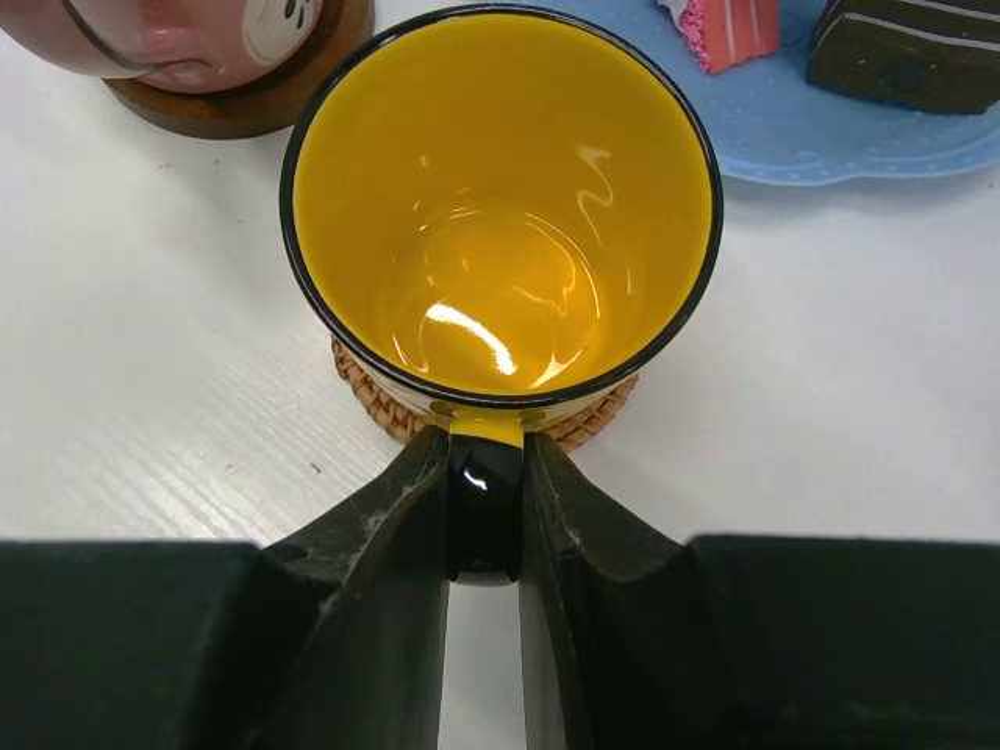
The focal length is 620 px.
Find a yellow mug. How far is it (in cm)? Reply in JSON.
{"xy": [502, 186], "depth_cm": 16.5}
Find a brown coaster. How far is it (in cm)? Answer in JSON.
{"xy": [266, 105], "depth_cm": 21.6}
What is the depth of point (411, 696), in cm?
9.1
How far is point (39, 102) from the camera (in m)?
0.23
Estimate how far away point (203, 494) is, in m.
0.19
